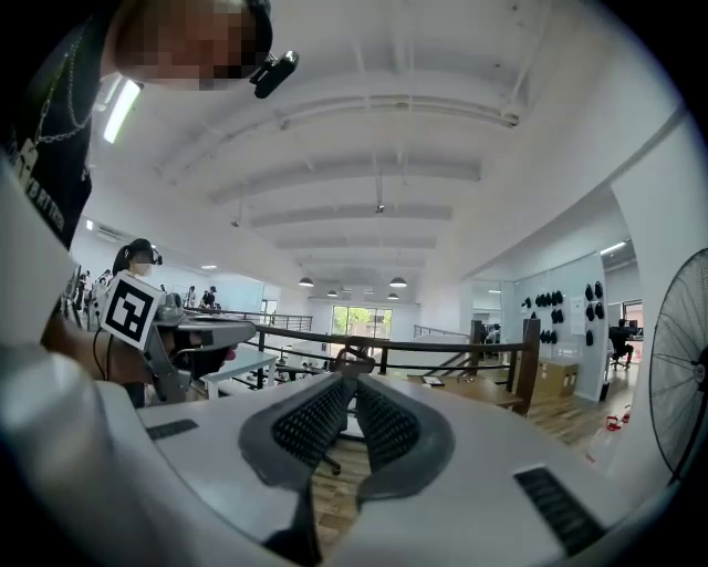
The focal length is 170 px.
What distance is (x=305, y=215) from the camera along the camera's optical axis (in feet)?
13.283

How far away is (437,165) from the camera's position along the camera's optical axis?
7.140 feet

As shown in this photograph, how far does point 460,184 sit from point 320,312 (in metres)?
5.617

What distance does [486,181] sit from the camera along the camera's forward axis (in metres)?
1.900

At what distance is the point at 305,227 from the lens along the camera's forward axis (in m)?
4.625

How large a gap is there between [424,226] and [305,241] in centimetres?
369.1

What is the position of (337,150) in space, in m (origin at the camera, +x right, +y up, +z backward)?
(-0.237, 2.138, -2.131)

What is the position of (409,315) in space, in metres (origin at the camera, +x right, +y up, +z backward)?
(2.043, -0.928, -5.851)

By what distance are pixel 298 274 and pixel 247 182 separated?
3.662m

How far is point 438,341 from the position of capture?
2.679m

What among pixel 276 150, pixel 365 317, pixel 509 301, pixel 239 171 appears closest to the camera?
pixel 276 150

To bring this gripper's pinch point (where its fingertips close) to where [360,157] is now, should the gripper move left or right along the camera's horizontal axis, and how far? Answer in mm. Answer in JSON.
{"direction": "right", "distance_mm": 113}

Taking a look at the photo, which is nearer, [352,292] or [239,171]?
[239,171]

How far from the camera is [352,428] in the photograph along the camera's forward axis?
140.6cm

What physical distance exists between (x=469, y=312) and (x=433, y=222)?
95.28 inches

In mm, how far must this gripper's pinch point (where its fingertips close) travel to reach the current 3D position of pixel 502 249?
2608

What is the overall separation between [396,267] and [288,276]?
393.0cm

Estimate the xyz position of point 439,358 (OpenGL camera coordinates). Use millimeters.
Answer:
(1509, -1202, -2624)

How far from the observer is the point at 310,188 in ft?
10.133

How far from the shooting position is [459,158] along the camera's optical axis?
6.404 feet

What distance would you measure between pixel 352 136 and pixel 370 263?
14.026 feet

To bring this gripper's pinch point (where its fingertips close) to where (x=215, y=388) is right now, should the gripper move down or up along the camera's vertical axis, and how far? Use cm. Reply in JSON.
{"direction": "down", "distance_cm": 63.7}

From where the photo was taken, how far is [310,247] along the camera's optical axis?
535.3 centimetres

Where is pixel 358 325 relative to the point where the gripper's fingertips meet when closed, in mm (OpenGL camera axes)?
(206, -1217, -5783)

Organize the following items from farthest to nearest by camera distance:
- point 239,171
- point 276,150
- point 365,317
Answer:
point 365,317 > point 239,171 > point 276,150

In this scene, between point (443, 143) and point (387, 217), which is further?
point (387, 217)

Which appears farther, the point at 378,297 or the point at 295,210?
the point at 378,297
